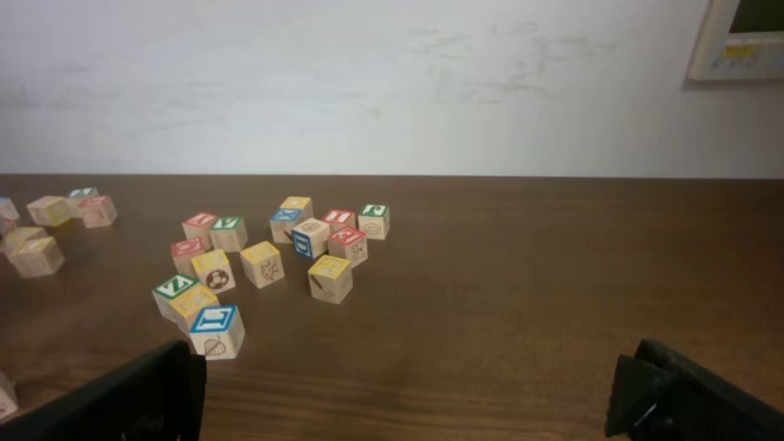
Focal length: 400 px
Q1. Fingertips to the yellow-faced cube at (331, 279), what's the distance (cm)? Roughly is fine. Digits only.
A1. 27

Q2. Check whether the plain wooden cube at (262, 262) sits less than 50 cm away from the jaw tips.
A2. yes

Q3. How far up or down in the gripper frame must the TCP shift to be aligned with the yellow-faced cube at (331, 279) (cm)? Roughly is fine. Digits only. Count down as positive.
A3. 13

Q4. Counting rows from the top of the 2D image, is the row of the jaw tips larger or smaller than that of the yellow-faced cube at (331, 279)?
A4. larger

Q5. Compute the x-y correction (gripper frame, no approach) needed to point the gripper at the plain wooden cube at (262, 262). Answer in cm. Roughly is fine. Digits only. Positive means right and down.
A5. (-12, 13)

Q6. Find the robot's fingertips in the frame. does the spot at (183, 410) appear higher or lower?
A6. lower

